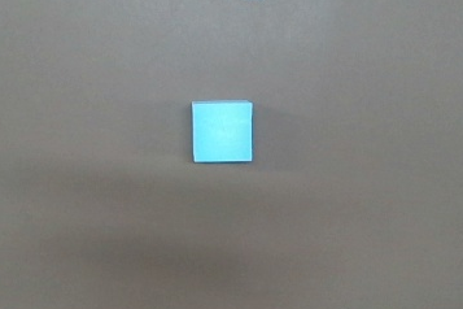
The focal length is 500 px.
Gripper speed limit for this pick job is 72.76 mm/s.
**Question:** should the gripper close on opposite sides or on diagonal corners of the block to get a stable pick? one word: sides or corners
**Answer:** sides

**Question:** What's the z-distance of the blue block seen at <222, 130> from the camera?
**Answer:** 522 mm, roughly.

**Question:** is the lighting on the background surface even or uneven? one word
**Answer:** uneven

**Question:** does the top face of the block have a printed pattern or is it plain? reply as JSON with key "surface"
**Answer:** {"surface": "plain"}

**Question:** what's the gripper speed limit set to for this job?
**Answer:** 72.76 mm/s

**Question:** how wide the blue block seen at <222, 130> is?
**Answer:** Something like 62 mm.

